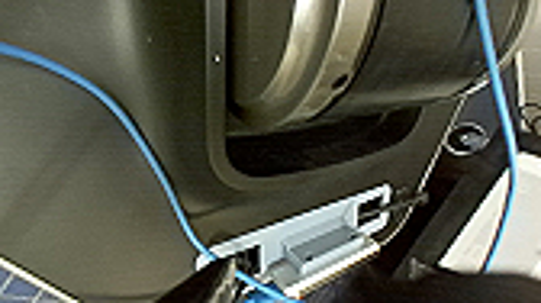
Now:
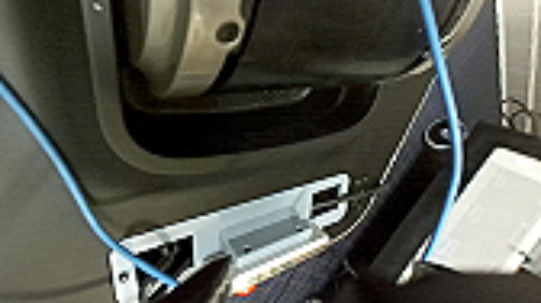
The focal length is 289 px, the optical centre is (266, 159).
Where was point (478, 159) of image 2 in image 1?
[500, 166]
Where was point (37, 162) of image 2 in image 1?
[148, 183]
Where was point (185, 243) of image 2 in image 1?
[251, 252]
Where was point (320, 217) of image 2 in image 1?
[364, 227]
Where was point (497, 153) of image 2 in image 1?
[520, 158]
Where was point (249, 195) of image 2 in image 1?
[308, 205]
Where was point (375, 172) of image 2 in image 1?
[412, 182]
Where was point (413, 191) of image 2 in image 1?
[433, 197]
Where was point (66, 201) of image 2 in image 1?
[166, 215]
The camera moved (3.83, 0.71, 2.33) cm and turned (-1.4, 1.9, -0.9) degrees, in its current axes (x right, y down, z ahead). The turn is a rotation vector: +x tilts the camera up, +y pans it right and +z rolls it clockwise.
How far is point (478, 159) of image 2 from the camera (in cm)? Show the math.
Match in image 1: (500, 166)
Lens distortion: small
Corrected for the turn = (500, 166) rotated by (1.4, -1.9, 0.9) degrees = (484, 162)
Parallax in x = 484 - 478 = 6 px, too small to triangulate
Estimated depth ≈ 87.5 cm
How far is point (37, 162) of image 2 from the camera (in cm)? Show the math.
Match in image 1: (148, 183)
Lens distortion: small
Corrected for the turn = (148, 183) rotated by (1.4, -1.9, 0.9) degrees = (137, 174)
Parallax in x = 137 - 37 = 100 px
Pixels from centre = 137 - 266 = -129 px
Depth = (focal length × move right - pixels from centre × move ahead) / parallax = (289 × 3.83 - (-129) × 2.33) / 100 = (1106.87 - (-300.57)) / 100 = 1407.44 / 100 = 14.1 cm
